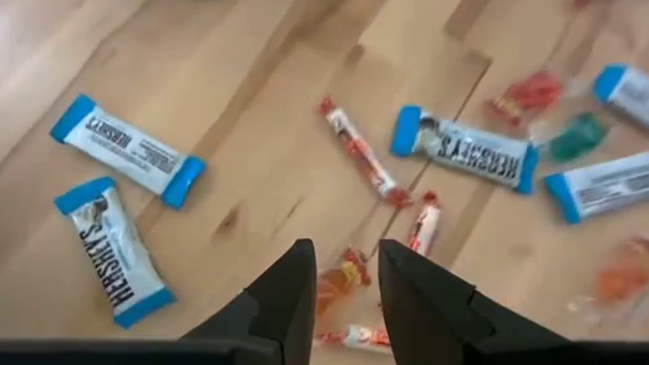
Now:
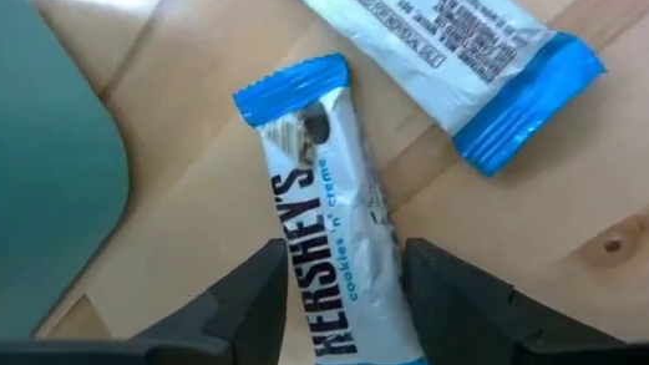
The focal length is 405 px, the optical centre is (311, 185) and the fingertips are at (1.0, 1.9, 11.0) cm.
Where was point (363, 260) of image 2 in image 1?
[130, 252]
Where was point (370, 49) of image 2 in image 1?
[122, 169]
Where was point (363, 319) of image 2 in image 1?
[134, 277]
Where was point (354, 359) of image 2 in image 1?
[133, 300]
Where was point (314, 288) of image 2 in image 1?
[108, 273]
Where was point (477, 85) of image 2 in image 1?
[165, 175]
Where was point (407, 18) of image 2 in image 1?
[135, 156]
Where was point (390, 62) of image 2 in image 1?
[132, 173]
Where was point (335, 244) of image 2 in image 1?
[116, 250]
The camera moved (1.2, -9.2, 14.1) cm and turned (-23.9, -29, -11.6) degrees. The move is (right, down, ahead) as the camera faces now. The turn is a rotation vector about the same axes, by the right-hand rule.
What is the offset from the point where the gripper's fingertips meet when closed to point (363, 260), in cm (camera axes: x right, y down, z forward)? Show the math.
Match in image 1: (130, 252)
Lens distortion: small
Corrected for the turn = (130, 252) rotated by (23.9, 29, 11.6) degrees = (353, 64)
Disparity in y = 64 - 260 = -196 px
Pixels from centre = 64 - 185 = -121 px
Depth = (focal length · move down - pixels from centre · move ahead) / disparity = (405 · (-9.2) - (-121) · 14.1) / (-196) = (-3726 - (-1706.1)) / (-196) = -2019.9 / (-196) = 10.3 cm
Right of the camera = (x - centre x) · depth / focal length = (363 - 311) · 10.3 / 405 = 1.3 cm
Down from the camera = (y - centre y) · depth / focal length = (260 - 185) · 10.3 / 405 = 1.9 cm
Offset = (right, down, depth) - fingertips = (1.3, 1.9, 10.3) - (1.0, 1.9, 11.0) = (0.3, 0.0, -0.7) cm
Would closing now pinch that exact spot? yes
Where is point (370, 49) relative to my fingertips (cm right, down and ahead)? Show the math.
Match in image 1: (122, 169)
Lens distortion: small
Corrected for the turn = (122, 169) rotated by (23.9, 29, 11.6) degrees = (357, -25)
Disparity in y = -25 - 49 = -74 px
Pixels from centre = -25 - 185 = -210 px
Depth = (focal length · move down - pixels from centre · move ahead) / disparity = (405 · (-9.2) - (-210) · 14.1) / (-74) = (-3726 - (-2961)) / (-74) = -765 / (-74) = 10.3 cm
Right of the camera = (x - centre x) · depth / focal length = (370 - 311) · 10.3 / 405 = 1.5 cm
Down from the camera = (y - centre y) · depth / focal length = (49 - 185) · 10.3 / 405 = -3.5 cm
Offset = (right, down, depth) - fingertips = (1.5, -3.5, 10.3) - (1.0, 1.9, 11.0) = (0.5, -5.4, -0.7) cm
Would closing now pinch that exact spot? no
